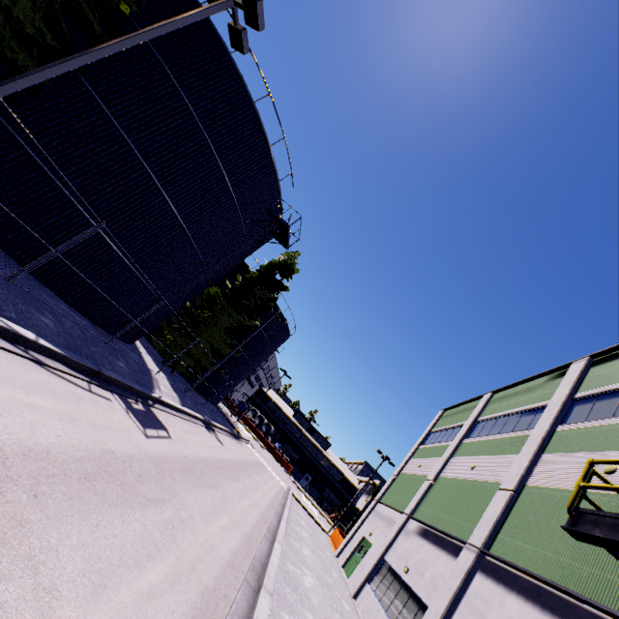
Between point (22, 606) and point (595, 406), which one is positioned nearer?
point (22, 606)

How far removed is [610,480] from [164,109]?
20.3 meters

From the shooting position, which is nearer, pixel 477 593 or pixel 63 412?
pixel 63 412

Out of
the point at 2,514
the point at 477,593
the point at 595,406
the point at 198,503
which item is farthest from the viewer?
the point at 595,406

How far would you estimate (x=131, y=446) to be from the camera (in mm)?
7875

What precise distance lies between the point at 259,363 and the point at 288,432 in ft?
119

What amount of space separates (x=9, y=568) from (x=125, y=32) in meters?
16.9

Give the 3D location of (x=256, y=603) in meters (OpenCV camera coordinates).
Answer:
(-1.10, 6.12, 6.46)

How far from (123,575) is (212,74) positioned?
17.2 metres

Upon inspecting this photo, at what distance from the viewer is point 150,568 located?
4.91m

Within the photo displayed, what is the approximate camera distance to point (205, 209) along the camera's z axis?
15.7m

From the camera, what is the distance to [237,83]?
14508 mm

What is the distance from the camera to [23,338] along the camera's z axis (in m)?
6.85

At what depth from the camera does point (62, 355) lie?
795cm

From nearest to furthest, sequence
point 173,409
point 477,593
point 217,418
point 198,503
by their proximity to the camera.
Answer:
point 198,503
point 477,593
point 173,409
point 217,418

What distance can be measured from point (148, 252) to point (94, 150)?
14.6ft

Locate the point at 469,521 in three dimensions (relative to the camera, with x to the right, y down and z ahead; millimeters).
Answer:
(6744, 8944, 13039)

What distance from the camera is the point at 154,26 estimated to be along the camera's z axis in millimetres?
8219

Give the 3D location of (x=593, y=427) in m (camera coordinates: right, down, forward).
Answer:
(10.10, 4.22, 11.02)

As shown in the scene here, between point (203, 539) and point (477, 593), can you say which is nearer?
point (203, 539)

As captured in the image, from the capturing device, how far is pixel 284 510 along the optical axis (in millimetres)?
19000

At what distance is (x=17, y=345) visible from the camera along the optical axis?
22.0 feet

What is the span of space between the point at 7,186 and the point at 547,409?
917 inches
